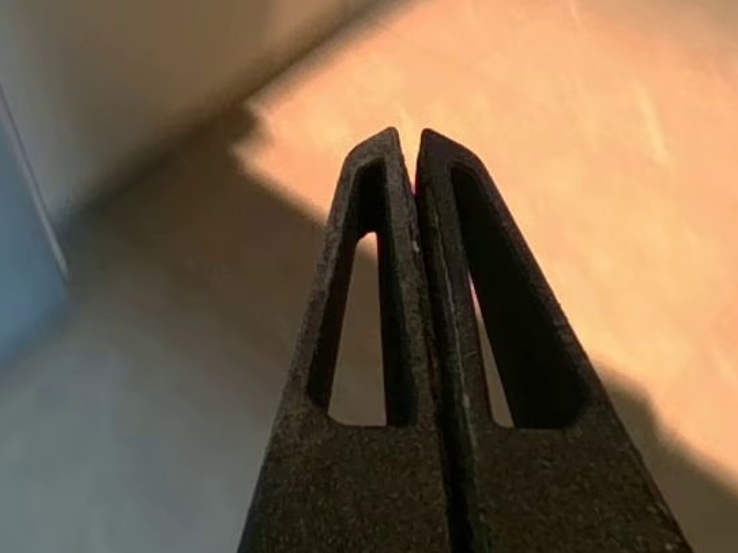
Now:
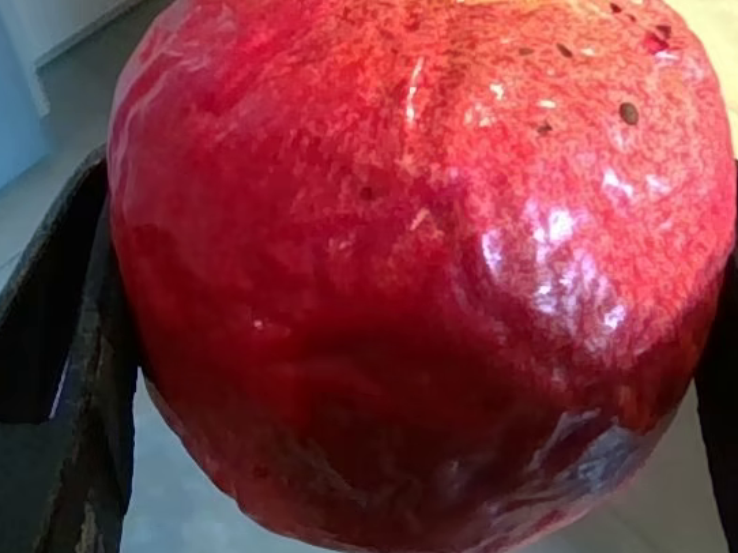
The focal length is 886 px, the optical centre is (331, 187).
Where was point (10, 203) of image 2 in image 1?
[28, 354]
